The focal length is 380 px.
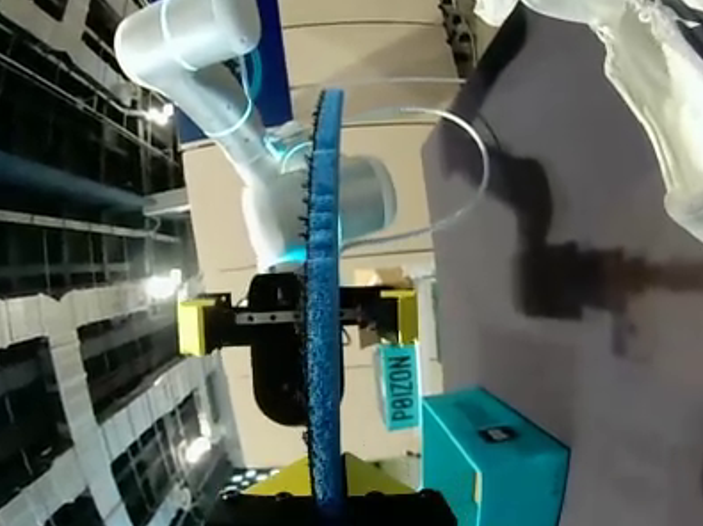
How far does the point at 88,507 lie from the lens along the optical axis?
3.68 metres

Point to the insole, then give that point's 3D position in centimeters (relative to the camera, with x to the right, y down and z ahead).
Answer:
[326, 320], at (-0.5, 1.2, 8.0)

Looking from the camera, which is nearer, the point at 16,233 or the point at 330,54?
the point at 330,54

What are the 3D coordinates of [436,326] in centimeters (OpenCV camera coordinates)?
(37.7, 27.2, 161.0)

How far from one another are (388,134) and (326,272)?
2279 millimetres

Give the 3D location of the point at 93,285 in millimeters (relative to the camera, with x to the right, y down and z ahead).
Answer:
(-4371, 247, 5315)

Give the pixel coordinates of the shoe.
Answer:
(677, 73)

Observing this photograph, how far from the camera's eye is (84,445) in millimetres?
4085

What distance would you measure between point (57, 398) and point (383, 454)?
4.68 m

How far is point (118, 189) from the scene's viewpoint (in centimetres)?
584.6

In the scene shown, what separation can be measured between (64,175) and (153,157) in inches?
122.81

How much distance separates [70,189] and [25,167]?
1.14 m

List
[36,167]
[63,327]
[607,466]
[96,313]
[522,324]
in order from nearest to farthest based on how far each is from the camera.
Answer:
[607,466]
[522,324]
[36,167]
[63,327]
[96,313]

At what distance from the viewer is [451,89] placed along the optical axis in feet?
7.27

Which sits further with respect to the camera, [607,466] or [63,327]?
[63,327]

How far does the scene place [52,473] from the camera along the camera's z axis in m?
3.29

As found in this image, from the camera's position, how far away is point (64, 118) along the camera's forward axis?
4586 mm

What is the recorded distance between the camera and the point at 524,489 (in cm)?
39.8

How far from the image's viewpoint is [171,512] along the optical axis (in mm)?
5716
